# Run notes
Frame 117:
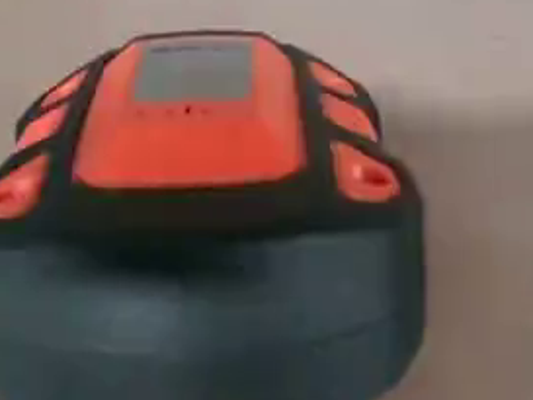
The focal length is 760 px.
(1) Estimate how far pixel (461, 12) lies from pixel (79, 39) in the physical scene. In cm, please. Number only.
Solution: 13.9
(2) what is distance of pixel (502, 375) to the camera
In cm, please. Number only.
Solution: 29.7
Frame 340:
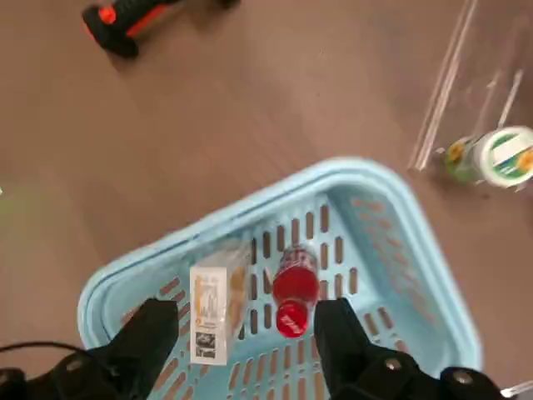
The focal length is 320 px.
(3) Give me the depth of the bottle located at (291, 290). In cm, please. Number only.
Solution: 31.5
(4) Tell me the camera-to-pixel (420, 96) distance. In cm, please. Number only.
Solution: 41.5
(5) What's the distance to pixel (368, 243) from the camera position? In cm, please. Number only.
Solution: 41.9
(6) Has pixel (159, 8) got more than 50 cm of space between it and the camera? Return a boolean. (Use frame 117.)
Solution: false
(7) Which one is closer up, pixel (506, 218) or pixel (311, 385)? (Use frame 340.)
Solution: pixel (311, 385)
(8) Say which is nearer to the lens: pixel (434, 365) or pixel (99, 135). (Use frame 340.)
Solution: pixel (434, 365)
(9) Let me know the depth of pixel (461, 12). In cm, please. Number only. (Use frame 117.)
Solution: 27.0
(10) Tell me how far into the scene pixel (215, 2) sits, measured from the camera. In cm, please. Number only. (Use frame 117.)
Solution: 28.2
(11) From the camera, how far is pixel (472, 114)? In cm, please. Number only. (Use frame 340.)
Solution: 41.0
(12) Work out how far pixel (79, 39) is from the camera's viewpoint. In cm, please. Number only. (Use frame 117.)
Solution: 29.2
